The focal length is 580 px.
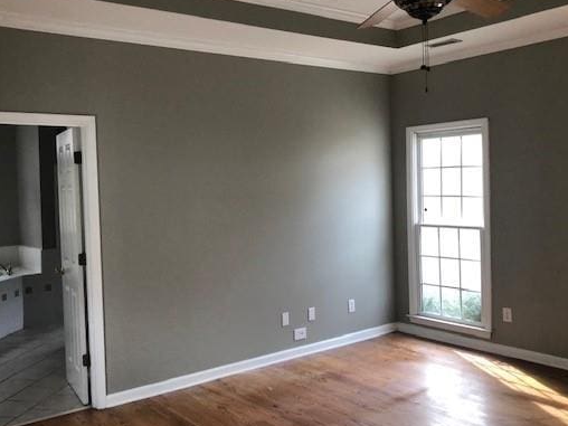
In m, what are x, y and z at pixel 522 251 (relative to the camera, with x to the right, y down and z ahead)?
(1.97, 0.31, 4.81)

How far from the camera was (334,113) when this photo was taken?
5.42m

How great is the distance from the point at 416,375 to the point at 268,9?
3.01 meters

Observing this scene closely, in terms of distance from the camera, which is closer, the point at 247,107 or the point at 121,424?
the point at 121,424

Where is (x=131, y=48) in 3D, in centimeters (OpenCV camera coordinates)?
(-110, -119, 417)

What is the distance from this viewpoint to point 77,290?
4.22 m

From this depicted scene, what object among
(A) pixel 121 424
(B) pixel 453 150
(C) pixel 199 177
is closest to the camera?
(A) pixel 121 424

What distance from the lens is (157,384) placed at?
14.3ft

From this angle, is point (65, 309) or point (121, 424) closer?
point (121, 424)

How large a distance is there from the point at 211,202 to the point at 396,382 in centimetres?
198

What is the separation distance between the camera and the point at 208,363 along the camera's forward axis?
15.2ft

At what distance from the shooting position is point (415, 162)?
224 inches

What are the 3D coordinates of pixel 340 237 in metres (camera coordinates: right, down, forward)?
(0.53, 0.23, 5.49)

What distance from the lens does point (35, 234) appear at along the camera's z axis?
22.3 feet

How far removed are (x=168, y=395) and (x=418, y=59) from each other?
364cm

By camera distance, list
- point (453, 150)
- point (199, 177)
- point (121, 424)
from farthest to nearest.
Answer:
point (453, 150) > point (199, 177) > point (121, 424)

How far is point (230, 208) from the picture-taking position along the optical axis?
15.5 feet

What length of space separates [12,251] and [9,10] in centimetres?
416

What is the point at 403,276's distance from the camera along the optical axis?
588 cm

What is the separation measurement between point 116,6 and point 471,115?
10.3 feet

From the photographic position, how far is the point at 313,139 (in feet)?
17.3

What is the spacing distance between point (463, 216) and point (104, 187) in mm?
3175

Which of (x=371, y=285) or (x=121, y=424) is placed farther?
(x=371, y=285)
